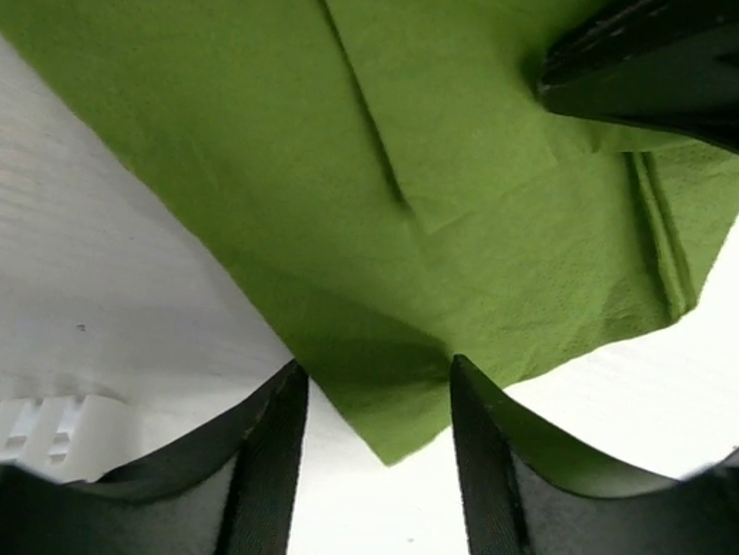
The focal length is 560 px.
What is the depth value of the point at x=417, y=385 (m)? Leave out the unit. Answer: 0.151
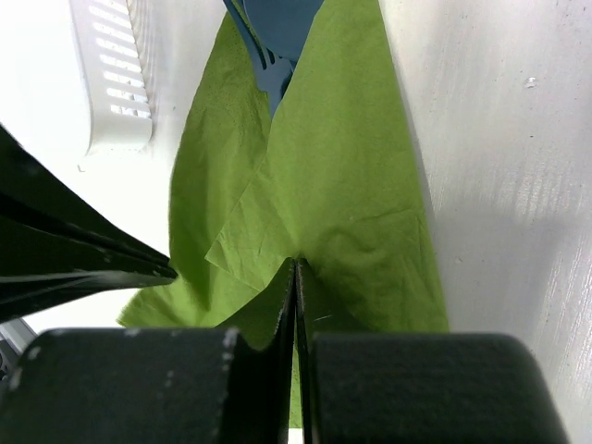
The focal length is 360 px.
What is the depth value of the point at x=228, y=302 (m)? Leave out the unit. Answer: 0.177
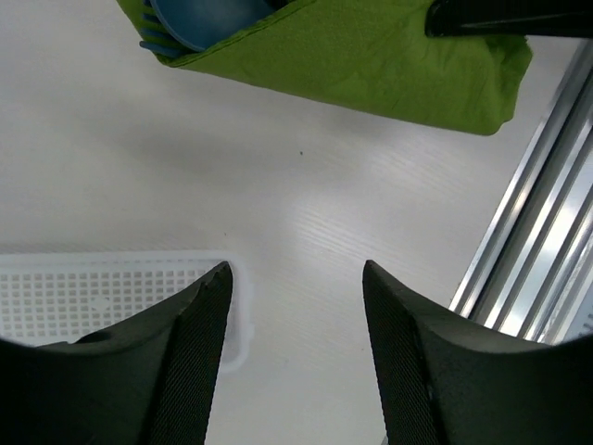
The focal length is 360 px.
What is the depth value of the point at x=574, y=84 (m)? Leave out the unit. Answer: 0.368
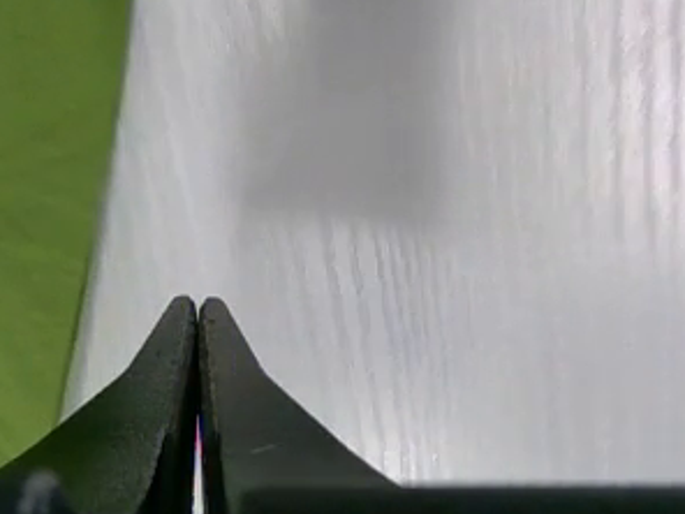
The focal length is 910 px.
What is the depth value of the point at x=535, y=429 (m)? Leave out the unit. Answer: 0.191
